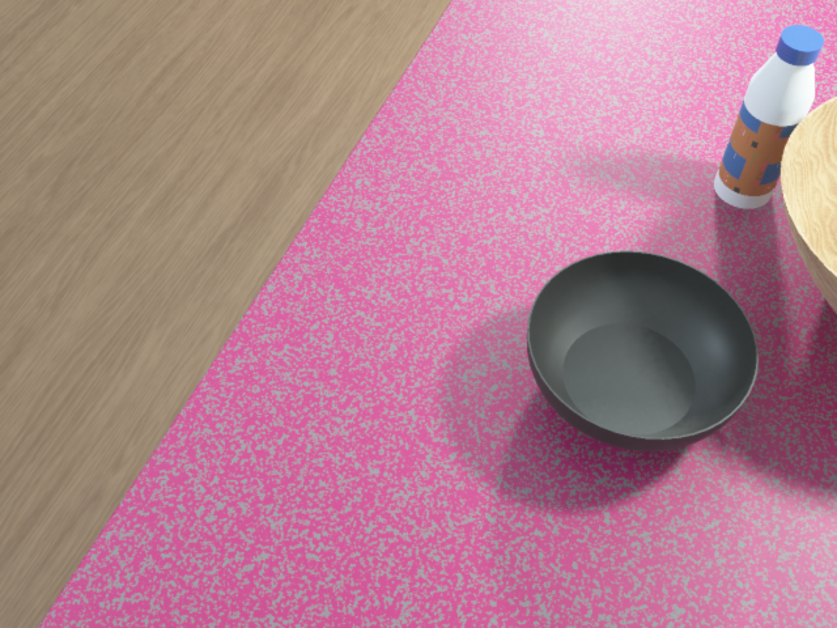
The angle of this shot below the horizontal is 54 degrees.
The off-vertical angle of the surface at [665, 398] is 90 degrees.
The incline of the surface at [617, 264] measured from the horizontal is 80 degrees.
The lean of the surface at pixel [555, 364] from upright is 55 degrees.
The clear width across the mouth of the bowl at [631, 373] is 6.0 inches.
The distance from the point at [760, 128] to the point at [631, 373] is 8.5 inches.
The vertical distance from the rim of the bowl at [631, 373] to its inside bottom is 1.9 inches.
